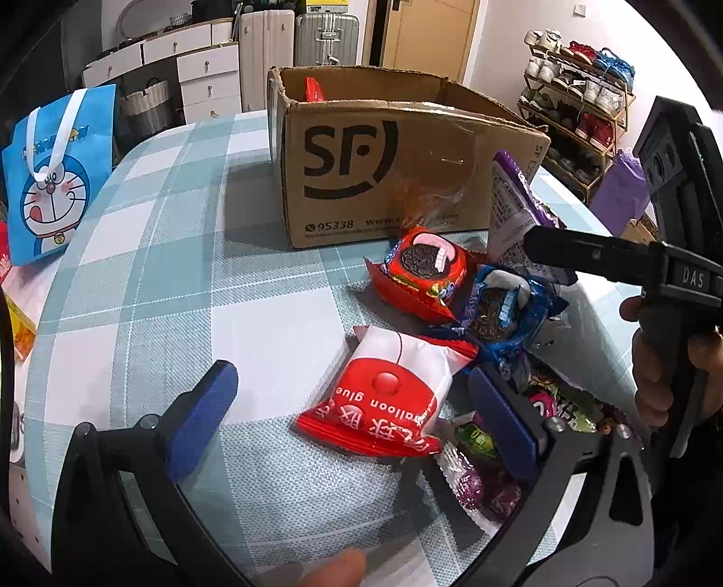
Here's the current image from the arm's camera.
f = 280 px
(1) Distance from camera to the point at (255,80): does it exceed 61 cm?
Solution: Yes
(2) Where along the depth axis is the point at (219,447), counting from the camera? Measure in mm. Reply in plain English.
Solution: In this image, the depth of the point at (219,447) is roughly 133 mm.
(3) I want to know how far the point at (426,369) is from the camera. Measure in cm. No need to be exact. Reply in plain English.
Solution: The distance from the camera to the point at (426,369) is 14 cm.
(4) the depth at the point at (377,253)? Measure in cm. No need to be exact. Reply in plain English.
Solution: The depth of the point at (377,253) is 25 cm.
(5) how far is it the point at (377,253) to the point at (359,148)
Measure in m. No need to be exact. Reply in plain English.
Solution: The distance of the point at (377,253) from the point at (359,148) is about 0.10 m.
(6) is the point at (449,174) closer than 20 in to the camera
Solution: Yes
